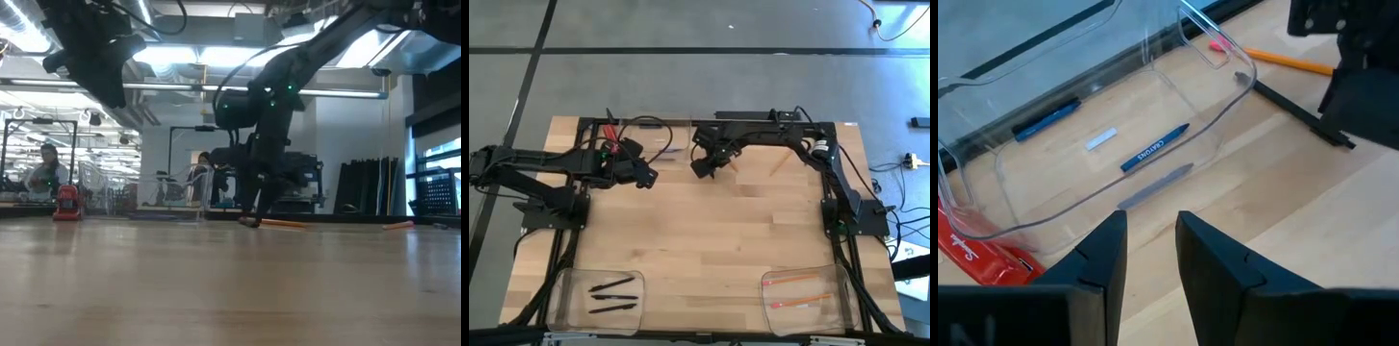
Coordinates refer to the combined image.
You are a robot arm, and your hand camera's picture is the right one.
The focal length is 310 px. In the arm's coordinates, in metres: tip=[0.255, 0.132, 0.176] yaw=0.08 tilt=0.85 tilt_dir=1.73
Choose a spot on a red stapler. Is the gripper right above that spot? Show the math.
Red stapler: at (956, 244)
Going straight down, the gripper lands at: (1154, 299)
Gap right in the image: about -0.161 m
Gap up in the image: about 0.038 m
Image right, in the arm's axes = (cos(yaw), sin(yaw)) = (cos(0.08), sin(0.08)) = (0.997, 0.080)
Image up, in the arm's axes = (-sin(yaw), cos(yaw)) = (-0.080, 0.997)
Move = gap right * image right + gap up * image up = -0.161 * (0.997, 0.080) + 0.038 * (-0.080, 0.997) = (-0.164, 0.025) m
New position = tip + move = (0.255, 0.132) + (-0.164, 0.025) = (0.091, 0.157) m
Distance to move = sqrt((-0.164)^2 + 0.025^2) = 0.166 m
Lined up (within 0.02 m)? 0.166 >= 0.02, so no
